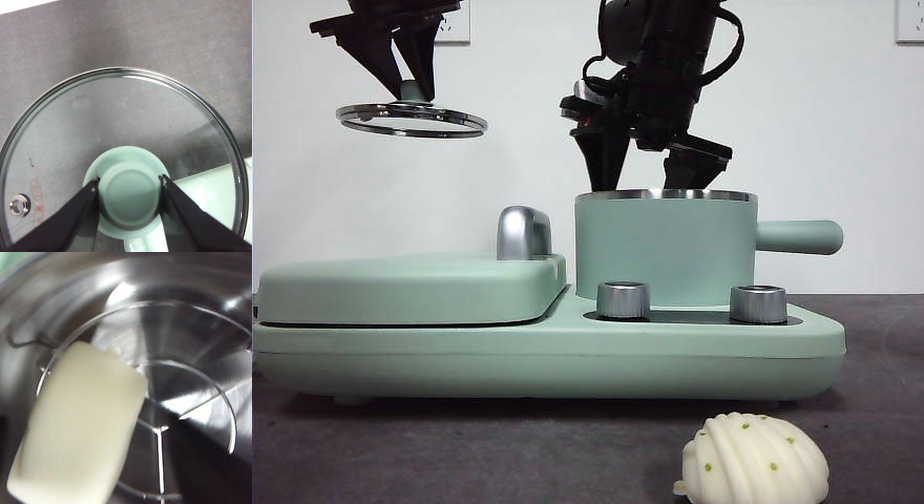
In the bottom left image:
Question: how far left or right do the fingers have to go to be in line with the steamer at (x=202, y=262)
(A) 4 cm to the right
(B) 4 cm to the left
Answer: (A)

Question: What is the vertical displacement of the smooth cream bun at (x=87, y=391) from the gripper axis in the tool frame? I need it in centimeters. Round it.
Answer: 2 cm up

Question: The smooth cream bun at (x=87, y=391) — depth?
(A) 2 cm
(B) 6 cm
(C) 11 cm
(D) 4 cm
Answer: (C)

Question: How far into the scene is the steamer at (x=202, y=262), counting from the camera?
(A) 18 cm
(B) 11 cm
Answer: (B)

